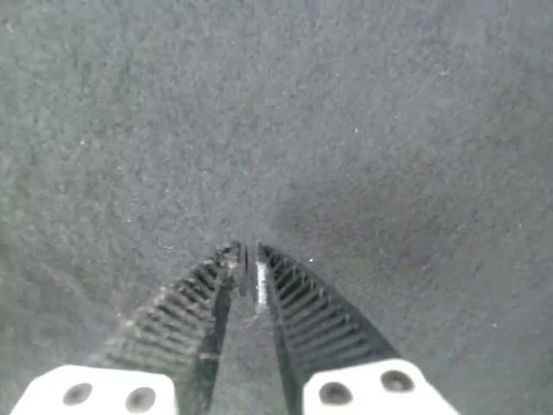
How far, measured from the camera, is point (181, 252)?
14.2 cm

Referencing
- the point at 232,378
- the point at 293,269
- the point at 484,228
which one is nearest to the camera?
the point at 293,269

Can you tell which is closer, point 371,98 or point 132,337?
point 132,337

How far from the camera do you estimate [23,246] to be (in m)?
0.14

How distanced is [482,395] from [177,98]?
0.562 feet

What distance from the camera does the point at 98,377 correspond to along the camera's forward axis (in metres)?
0.08

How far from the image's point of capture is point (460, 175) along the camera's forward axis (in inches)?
5.15

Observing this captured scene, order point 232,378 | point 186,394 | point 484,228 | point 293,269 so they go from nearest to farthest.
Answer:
point 186,394 → point 293,269 → point 484,228 → point 232,378

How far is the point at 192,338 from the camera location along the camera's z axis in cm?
9.0

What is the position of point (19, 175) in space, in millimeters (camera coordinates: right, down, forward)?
(-84, -9, 131)

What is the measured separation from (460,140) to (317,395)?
9.4 centimetres

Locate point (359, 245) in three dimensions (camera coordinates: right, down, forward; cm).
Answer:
(3.1, 1.6, 14.1)

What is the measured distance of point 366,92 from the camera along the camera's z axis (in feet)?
0.40

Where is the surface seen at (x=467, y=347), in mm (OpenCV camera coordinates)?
(78, 58, 157)

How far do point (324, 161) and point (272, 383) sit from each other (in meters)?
0.10

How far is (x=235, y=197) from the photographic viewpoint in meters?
0.13

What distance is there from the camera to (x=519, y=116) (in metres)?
0.12

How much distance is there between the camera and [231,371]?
16.3 centimetres

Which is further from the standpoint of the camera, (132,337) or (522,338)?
(522,338)

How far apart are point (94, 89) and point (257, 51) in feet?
0.17

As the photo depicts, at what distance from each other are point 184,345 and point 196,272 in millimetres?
29

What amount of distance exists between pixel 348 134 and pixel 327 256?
45 mm

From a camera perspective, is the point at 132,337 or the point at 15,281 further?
the point at 15,281
